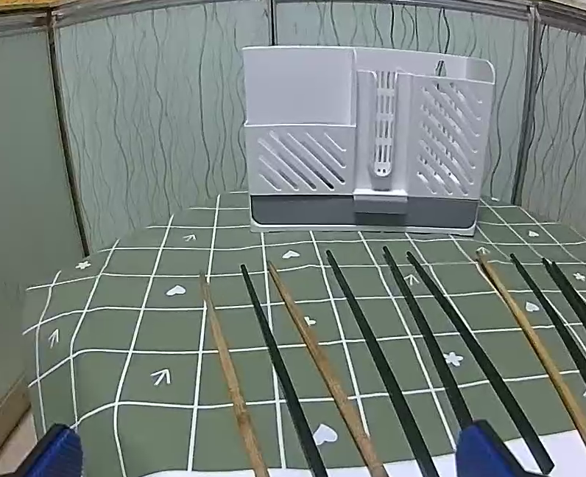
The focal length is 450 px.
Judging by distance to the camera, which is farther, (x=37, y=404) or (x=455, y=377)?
(x=37, y=404)

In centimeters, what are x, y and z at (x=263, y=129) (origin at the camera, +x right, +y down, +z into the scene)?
(-2.7, -10.2, 41.5)

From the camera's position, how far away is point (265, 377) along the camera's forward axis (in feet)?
0.894

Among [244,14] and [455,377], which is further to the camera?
[244,14]

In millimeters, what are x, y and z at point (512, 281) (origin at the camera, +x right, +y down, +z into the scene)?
(200, 33, 378)

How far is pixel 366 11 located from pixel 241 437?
69.8cm

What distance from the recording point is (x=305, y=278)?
0.376 metres

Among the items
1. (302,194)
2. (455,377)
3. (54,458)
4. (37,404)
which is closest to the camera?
(54,458)

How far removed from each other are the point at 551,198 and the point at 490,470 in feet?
2.677

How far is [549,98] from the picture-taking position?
2.242 feet

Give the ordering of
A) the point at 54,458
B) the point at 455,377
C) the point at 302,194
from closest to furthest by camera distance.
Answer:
the point at 54,458 < the point at 455,377 < the point at 302,194

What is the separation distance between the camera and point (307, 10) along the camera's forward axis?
70.9 centimetres

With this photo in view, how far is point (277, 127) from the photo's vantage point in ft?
1.363

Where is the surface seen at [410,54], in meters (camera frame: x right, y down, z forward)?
(0.128, -0.203, 0.455)

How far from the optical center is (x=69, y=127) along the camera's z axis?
85.5cm

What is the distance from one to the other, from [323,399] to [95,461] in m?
0.142

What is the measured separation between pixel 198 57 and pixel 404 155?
500 mm

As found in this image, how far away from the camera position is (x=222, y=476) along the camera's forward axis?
0.662 feet

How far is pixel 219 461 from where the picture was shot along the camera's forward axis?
8.32 inches

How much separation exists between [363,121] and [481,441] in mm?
361

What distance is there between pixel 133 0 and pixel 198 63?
184 mm

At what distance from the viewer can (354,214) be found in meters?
0.453

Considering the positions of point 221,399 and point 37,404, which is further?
point 37,404
